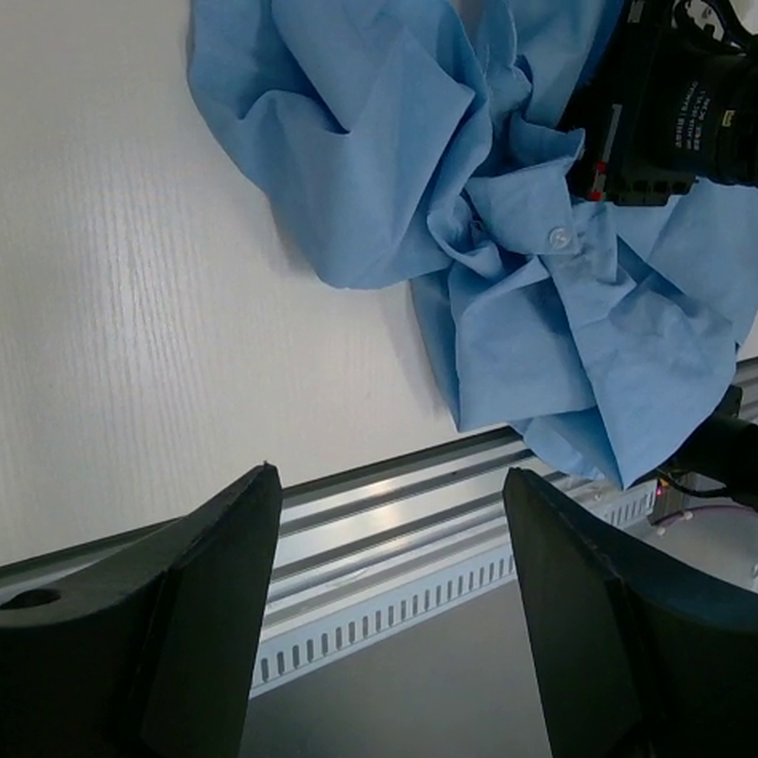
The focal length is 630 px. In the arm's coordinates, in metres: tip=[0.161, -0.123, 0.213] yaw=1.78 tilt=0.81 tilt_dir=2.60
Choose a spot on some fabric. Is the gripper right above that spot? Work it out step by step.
Fabric: pixel (405, 147)
Spot straight below the gripper: (156, 324)
Offset right in the picture ≈ 0.111 m
Offset up in the picture ≈ 0.085 m
Picture right, in the arm's axes = (cos(yaw), sin(yaw)) = (cos(1.78), sin(1.78)) = (-0.208, 0.978)
Picture up, in the arm's axes = (-sin(yaw), cos(yaw)) = (-0.978, -0.208)
Move = offset right × picture right + offset up × picture up = 0.111 × (-0.208, 0.978) + 0.085 × (-0.978, -0.208) = (-0.106, 0.091) m
Goal = tip + move = (0.161, -0.123) + (-0.106, 0.091) = (0.055, -0.032) m
Distance to move = √((-0.106)² + 0.091²) = 0.140 m
Lined up (within 0.02 m)? 0.140 ≥ 0.02, so no
